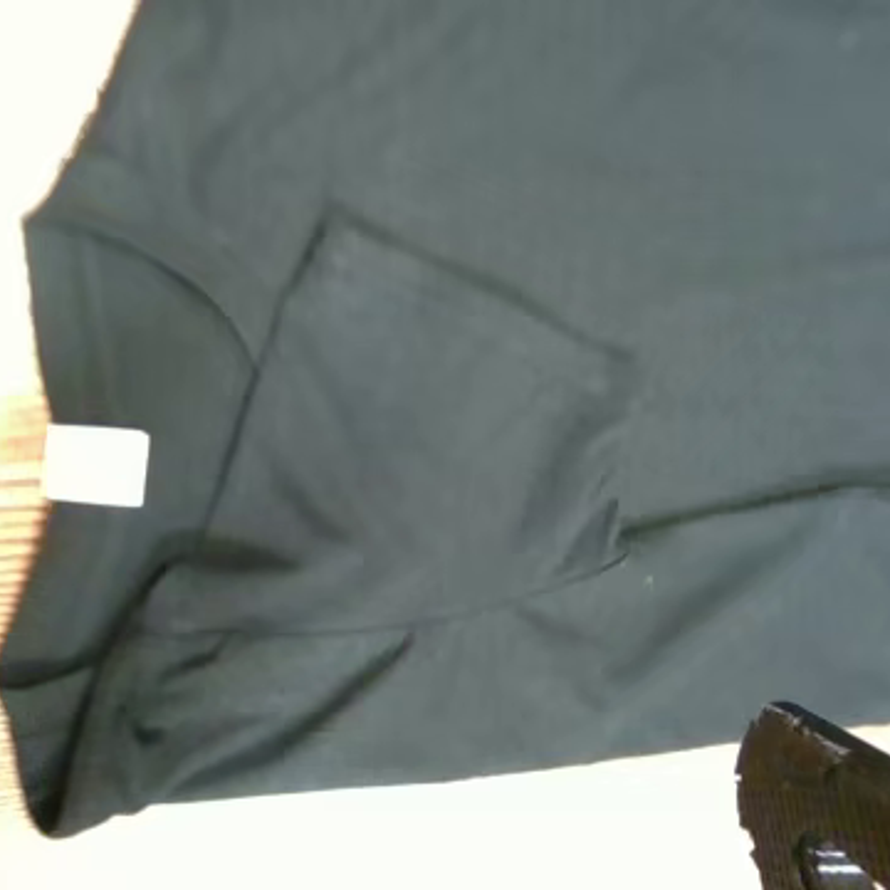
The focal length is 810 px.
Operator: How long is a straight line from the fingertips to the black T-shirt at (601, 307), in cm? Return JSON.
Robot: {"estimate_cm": 28.0}
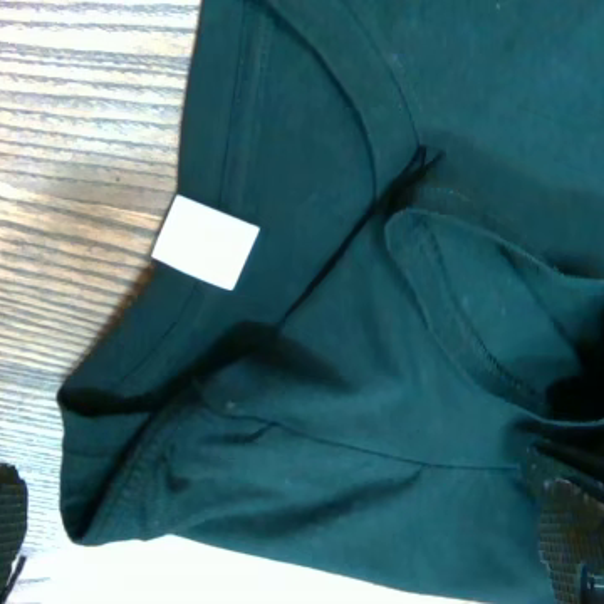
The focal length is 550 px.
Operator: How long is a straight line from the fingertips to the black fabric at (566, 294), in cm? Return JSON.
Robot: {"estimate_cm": 19.1}
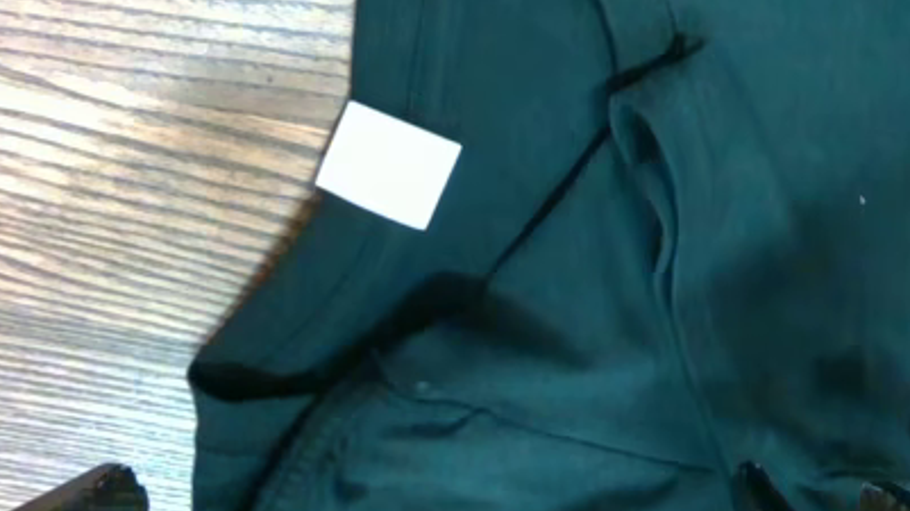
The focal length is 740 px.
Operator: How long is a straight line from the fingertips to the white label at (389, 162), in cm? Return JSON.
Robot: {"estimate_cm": 13.8}
